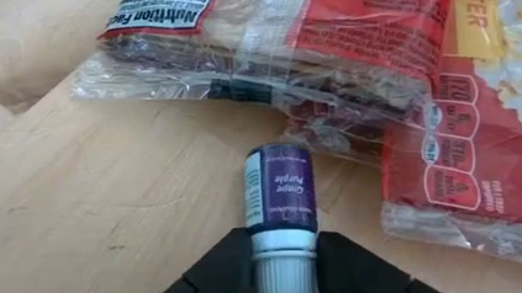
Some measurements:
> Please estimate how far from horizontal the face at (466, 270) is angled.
approximately 0 degrees
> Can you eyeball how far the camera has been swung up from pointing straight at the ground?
approximately 29 degrees
